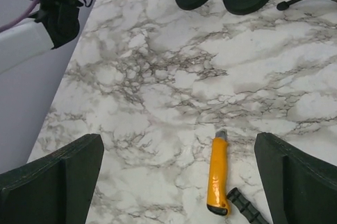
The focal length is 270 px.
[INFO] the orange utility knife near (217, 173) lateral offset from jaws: 54 mm to the right
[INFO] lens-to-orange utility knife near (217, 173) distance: 448 mm
